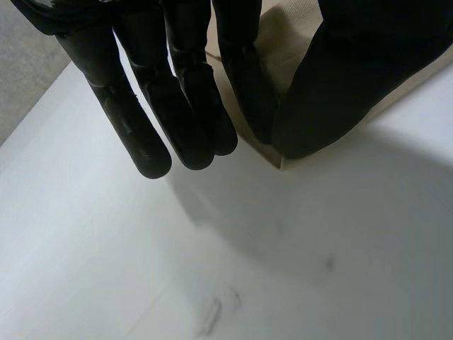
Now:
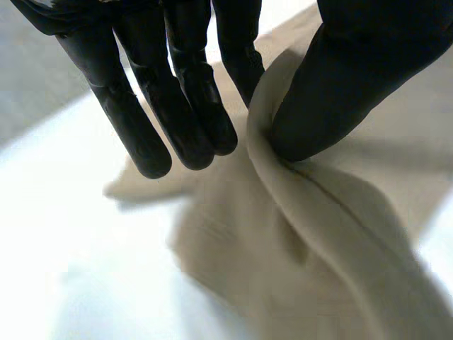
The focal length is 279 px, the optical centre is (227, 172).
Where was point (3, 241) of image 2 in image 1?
[42, 283]
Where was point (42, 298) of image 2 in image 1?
out of view
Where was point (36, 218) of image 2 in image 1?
[82, 230]
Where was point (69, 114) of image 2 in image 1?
[58, 92]
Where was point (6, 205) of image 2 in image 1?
[23, 227]
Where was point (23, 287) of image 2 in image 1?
out of view
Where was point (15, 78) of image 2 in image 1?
out of view
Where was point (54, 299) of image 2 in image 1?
out of view
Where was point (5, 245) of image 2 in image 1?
[49, 289]
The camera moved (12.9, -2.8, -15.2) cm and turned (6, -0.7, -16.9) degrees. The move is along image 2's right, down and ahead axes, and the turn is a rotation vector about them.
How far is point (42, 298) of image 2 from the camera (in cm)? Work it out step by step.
In image 1: out of view, so can't triangulate
Depth ~ 24.7 cm
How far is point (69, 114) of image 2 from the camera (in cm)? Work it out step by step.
In image 1: (58, 92)
Lens distortion: small
Without the rotation = (58, 92) rotated by (-6, 0.7, 16.9) degrees = (93, 80)
Disparity in y = 80 - 114 = -34 px
Pixels from centre = 80 - 172 = -92 px
Depth = (focal length * move down - pixels from centre * move ahead) / disparity = (279 * (-2.8) - (-92) * (-15.2)) / (-34) = (-781.2 - 1398.4) / (-34) = -2179.6 / (-34) = 64.1 cm
